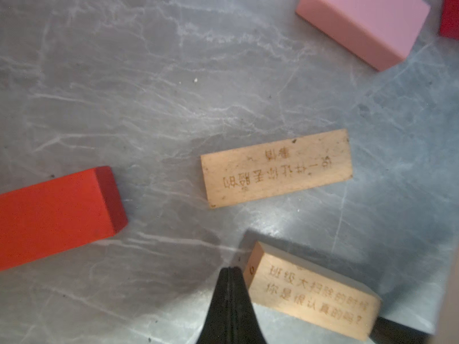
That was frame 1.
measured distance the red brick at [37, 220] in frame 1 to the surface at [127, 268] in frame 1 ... 5 cm.
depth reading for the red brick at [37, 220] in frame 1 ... 8 cm.
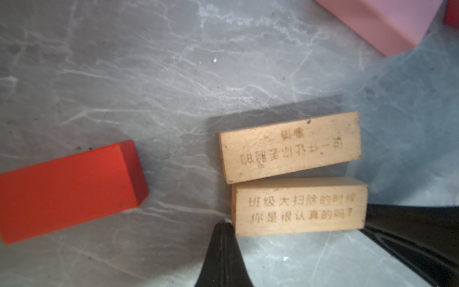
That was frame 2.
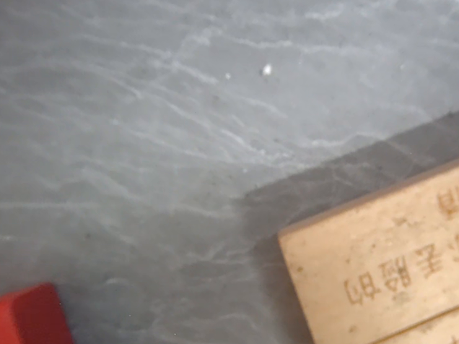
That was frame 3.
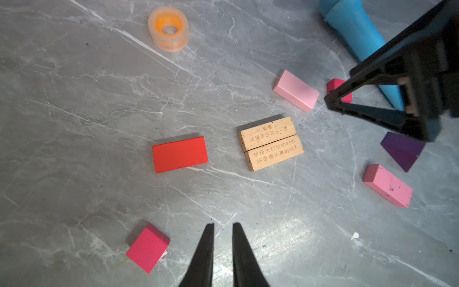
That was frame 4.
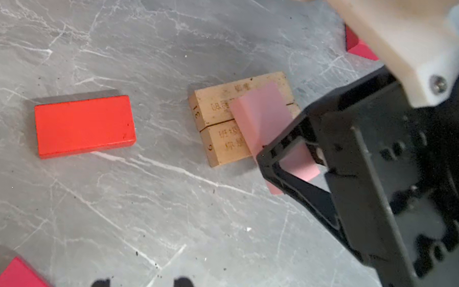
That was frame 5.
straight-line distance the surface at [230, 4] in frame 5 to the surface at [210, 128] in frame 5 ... 11 cm.
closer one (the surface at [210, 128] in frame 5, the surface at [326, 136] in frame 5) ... The surface at [326, 136] in frame 5.
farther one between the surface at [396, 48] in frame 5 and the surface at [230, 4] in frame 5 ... The surface at [230, 4] in frame 5.
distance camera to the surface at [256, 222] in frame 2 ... 8 cm.
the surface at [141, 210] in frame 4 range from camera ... 18 cm.
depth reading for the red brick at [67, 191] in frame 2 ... 7 cm.
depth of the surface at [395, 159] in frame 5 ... 13 cm.
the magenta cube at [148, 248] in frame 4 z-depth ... 16 cm.
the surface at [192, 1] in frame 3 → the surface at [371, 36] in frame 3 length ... 4 cm.
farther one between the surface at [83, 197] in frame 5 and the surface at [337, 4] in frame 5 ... The surface at [83, 197] in frame 5.
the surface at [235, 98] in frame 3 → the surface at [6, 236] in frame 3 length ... 5 cm.
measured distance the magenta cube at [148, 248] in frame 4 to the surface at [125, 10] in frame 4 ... 29 cm.
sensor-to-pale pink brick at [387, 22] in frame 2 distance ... 8 cm.
